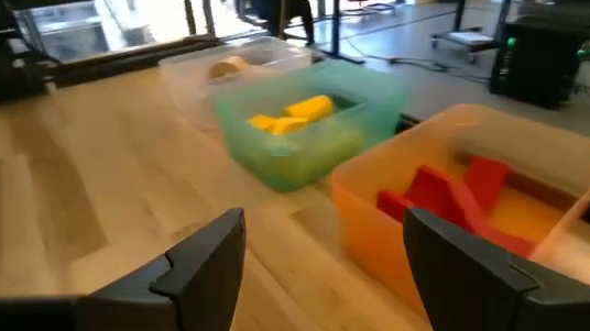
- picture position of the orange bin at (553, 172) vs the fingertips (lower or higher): higher
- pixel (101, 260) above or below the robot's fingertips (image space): below
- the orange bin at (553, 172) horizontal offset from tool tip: right by 20.4 centimeters
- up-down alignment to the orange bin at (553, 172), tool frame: down by 5.6 centimeters
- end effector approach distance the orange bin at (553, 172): 17.9 centimeters
